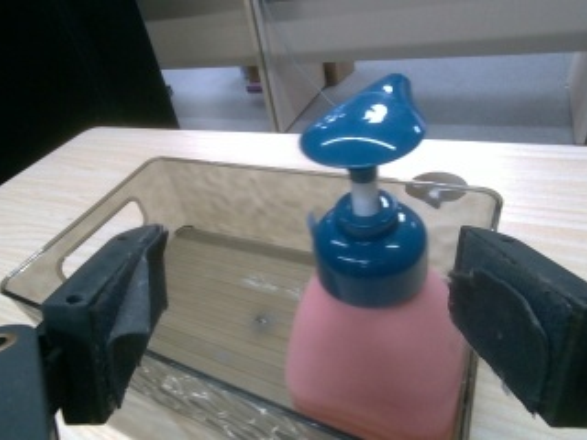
Judging by eye, the pink pump bottle located at (375, 352) is 5.1 inches from the camera.
In camera coordinates, pixel (433, 347) has a depth of 5.3 inches.
The distance of pixel (547, 248) from the pink pump bottle located at (375, 352) is about 8.7 inches.
Pixel (182, 228) sits 14.5 inches from the camera.
In this image, the depth of pixel (283, 378) is roughly 9.6 inches.
The depth of pixel (329, 329) is 5.4 inches.
The estimated depth of pixel (277, 406) from the camera is 5.9 inches.
Along the camera's viewing axis, pixel (158, 76) is 54.9 inches out.
